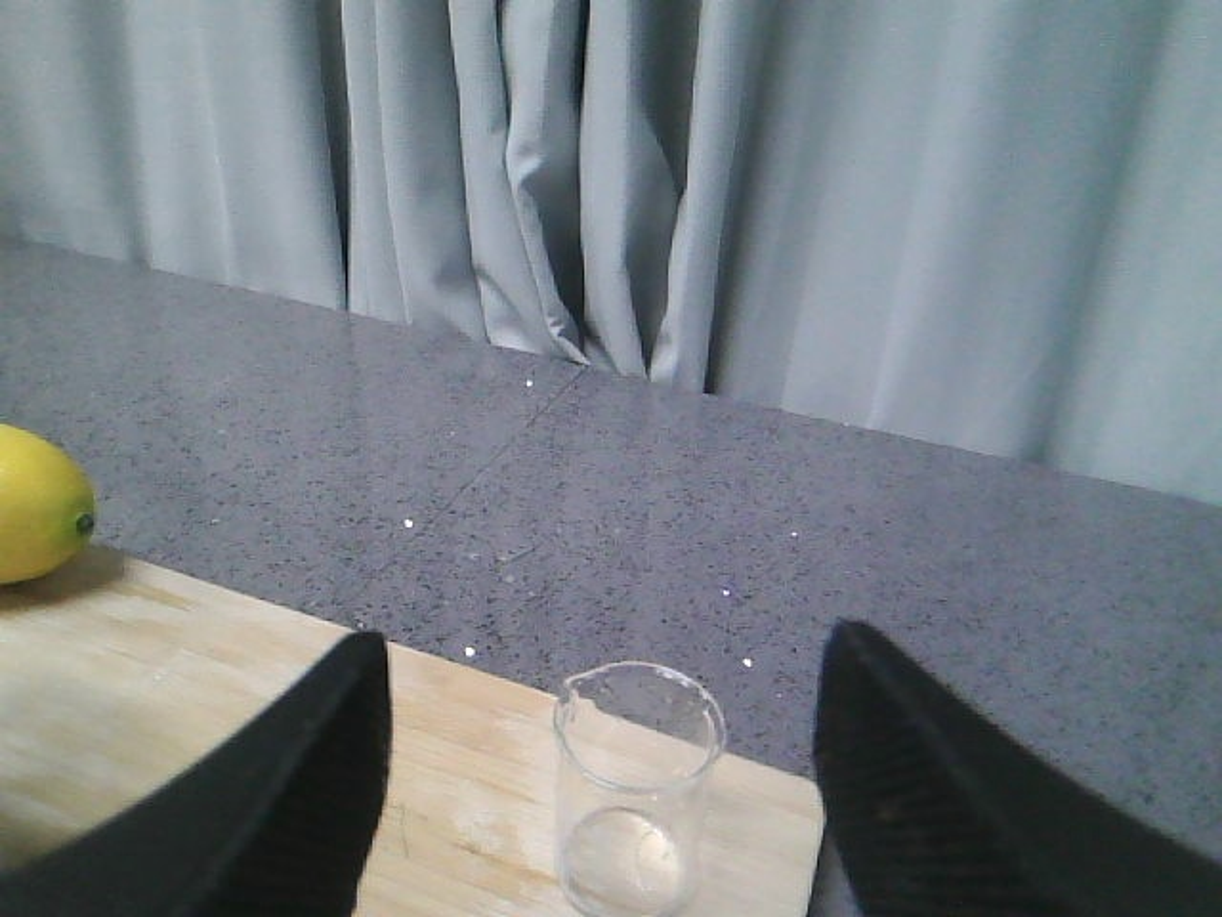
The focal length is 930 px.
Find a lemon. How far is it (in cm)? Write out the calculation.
Position in the image: (35, 499)
Edges: (48, 442), (48, 574)
Size in pixels = 574 - 442 = 132 px
Actual size ≈ 5.2 cm
Depth = focal length × actual size / size in pixels = 930 × 5.2 / 132 = 36.6 cm
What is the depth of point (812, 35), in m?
0.561
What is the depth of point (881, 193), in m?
0.573
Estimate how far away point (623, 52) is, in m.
0.547
